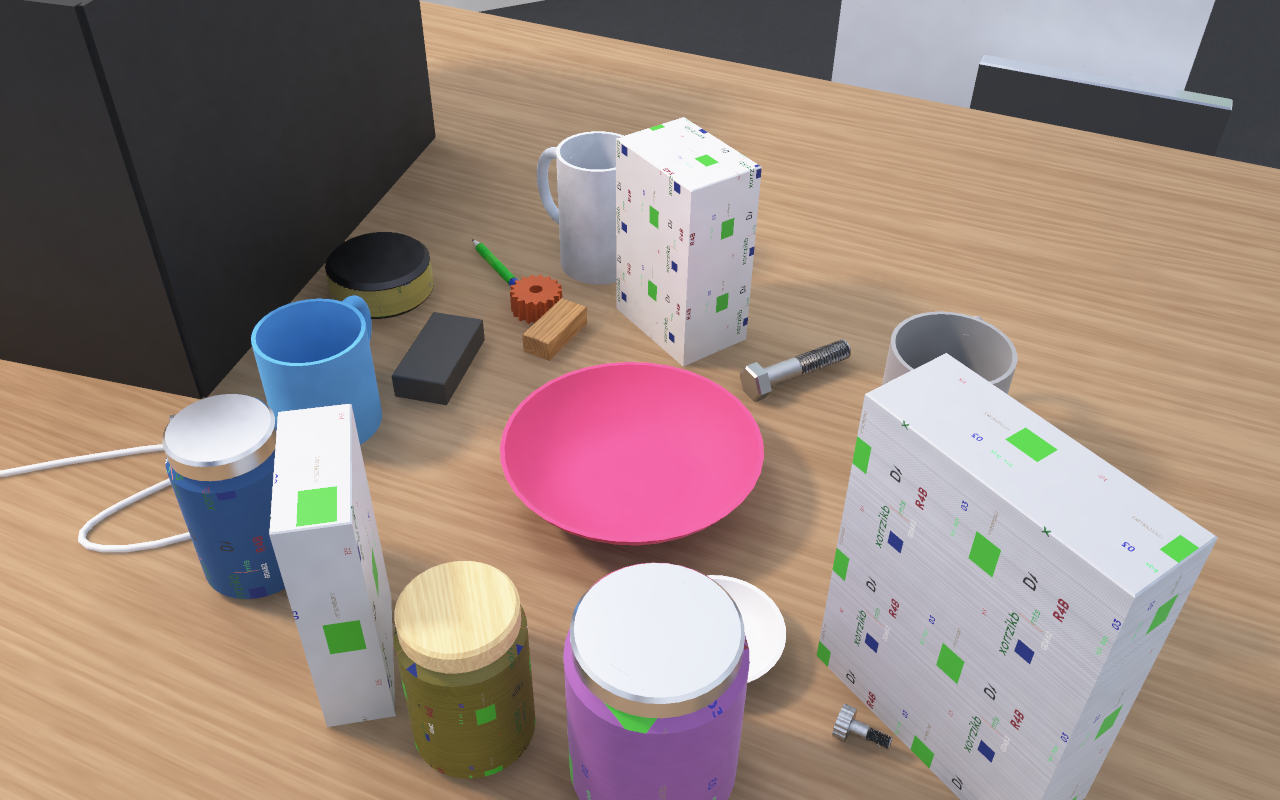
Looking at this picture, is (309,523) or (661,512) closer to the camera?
(309,523)

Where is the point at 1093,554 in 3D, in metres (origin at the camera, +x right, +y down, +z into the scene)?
(0.184, 0.063, 0.452)

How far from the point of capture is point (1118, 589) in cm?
44.1

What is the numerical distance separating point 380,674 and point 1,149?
43.4 cm

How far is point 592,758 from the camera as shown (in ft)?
1.771

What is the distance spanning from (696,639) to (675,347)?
377 mm

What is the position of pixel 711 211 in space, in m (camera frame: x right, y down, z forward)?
(0.051, -0.133, 0.789)

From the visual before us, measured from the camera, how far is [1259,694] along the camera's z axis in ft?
2.112

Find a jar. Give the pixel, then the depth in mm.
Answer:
[465, 668], 534 mm

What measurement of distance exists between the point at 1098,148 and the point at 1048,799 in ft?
2.640

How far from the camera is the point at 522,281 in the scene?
919 millimetres

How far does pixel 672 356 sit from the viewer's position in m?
0.875

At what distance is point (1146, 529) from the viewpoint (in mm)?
463

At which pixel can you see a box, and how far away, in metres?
[998,586], 0.501 metres

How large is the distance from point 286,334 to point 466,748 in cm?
35.6

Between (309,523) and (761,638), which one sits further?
(761,638)

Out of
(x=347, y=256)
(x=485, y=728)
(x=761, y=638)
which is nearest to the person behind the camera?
(x=485, y=728)

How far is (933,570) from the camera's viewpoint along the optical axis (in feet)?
1.757

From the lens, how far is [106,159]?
0.707 metres
